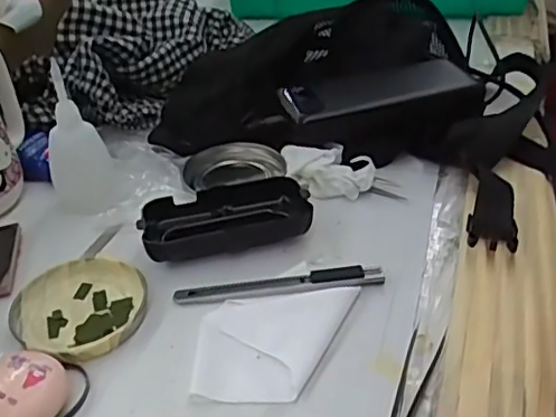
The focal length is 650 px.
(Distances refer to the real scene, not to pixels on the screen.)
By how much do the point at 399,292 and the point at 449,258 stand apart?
0.04 metres

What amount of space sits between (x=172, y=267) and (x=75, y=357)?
0.09 m

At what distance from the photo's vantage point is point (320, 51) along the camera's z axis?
66.7 cm

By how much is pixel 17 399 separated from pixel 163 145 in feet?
0.82

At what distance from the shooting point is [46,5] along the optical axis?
647 mm

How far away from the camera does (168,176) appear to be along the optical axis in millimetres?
492

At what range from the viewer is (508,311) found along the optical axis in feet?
1.20

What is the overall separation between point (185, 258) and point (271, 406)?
0.12 m

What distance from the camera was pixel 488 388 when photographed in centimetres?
32.5

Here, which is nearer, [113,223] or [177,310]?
[177,310]

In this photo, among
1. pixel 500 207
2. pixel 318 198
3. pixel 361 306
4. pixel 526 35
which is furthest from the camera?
pixel 526 35

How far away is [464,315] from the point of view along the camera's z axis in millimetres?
367

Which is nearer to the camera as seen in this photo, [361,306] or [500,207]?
[361,306]

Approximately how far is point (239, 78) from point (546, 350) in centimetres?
34.7

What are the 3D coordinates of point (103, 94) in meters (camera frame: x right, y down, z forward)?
(-0.143, -0.094, 0.531)

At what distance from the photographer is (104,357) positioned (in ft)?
1.17

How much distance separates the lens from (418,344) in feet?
1.17

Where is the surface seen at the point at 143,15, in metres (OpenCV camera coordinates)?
(-0.138, -0.199, 0.667)

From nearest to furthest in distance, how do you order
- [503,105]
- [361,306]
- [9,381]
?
[9,381]
[361,306]
[503,105]

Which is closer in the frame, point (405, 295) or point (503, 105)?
point (405, 295)

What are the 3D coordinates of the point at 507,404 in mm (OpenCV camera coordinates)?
(112, 96, 319)

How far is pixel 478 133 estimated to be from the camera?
19.44 inches

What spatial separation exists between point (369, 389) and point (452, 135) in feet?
0.77
